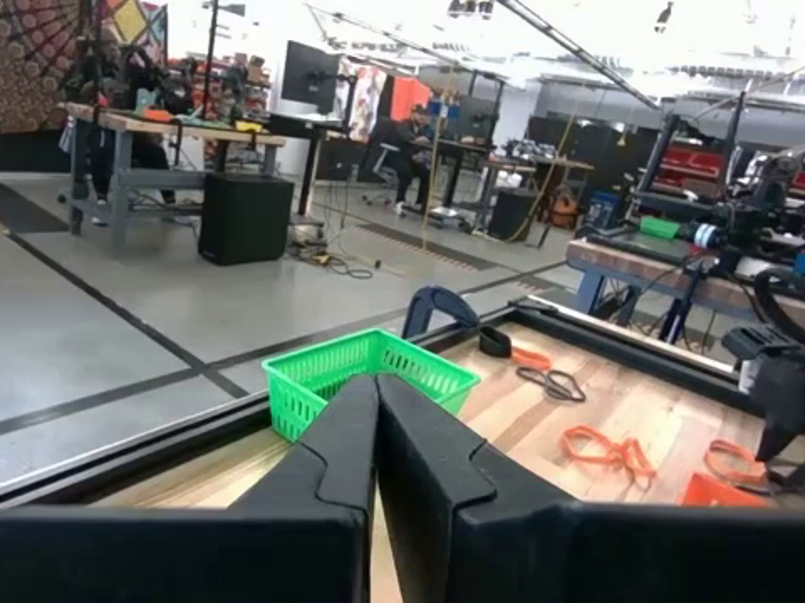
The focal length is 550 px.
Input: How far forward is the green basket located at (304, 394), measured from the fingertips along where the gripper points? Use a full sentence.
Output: Counting only the direction the gripper points, the green basket located at (304, 394) is ahead of the jaw tips by 23.9cm.
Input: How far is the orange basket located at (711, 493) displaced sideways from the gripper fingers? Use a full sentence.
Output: The left/right displacement of the orange basket located at (711, 493) relative to the tool tip is 24.3cm to the right.
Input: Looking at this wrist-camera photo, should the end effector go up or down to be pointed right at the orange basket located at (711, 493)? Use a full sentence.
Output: In my own camera frame, to point at the orange basket located at (711, 493) I have to go down.
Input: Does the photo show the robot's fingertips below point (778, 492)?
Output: No.
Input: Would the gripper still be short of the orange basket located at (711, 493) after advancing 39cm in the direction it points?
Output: No.
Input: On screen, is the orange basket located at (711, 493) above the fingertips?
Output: No.
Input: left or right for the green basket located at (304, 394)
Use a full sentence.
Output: Relative to the end effector, the green basket located at (304, 394) falls on the left.
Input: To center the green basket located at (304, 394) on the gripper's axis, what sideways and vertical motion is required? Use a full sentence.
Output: In the gripper frame, pointing the fingers straight at the green basket located at (304, 394) calls for a shift of 2.8cm to the left and 13.2cm down.
